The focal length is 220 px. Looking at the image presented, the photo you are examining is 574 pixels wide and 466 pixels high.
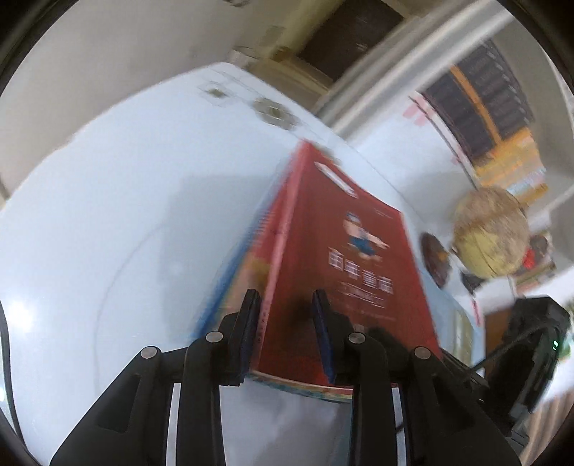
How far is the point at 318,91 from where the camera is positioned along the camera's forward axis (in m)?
2.513

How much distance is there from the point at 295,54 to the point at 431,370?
436.2 cm

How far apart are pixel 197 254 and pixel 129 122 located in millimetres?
177

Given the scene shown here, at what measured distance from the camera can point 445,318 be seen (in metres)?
0.344

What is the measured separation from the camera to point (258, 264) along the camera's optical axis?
0.131 m

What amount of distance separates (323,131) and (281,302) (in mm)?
363

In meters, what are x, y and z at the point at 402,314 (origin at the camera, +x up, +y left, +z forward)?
(-0.058, -0.091, 0.147)

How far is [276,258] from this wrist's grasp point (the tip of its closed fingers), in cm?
2.4

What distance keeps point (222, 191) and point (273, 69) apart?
2913 mm

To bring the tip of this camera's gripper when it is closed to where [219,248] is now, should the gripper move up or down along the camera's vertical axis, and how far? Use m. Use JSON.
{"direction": "up", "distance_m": 0.027}

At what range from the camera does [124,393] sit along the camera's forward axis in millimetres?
44

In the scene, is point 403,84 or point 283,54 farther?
point 283,54

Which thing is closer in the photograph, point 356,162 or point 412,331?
point 412,331

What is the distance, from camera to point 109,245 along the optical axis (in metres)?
0.130

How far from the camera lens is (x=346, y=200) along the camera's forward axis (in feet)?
0.673

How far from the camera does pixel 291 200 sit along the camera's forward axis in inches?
6.14

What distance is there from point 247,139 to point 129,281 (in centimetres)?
21.3

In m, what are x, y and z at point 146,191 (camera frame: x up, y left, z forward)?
(0.042, 0.120, 0.163)

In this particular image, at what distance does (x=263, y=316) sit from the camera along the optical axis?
0.369ft

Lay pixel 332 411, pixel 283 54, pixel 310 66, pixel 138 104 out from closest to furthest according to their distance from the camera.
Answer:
1. pixel 332 411
2. pixel 138 104
3. pixel 283 54
4. pixel 310 66

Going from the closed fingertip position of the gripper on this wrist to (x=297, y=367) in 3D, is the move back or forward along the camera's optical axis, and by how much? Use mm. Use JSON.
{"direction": "back", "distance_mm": 28}

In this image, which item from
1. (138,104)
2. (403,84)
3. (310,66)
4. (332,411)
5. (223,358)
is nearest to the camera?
(223,358)

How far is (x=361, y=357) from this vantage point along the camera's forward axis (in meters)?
0.065

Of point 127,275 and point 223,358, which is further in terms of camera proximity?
point 127,275

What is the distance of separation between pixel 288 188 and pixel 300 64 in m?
4.011

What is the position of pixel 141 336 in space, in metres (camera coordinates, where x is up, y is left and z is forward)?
(-0.067, 0.098, 0.118)

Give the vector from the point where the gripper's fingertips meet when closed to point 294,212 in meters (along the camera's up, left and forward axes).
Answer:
(0.054, -0.007, 0.022)
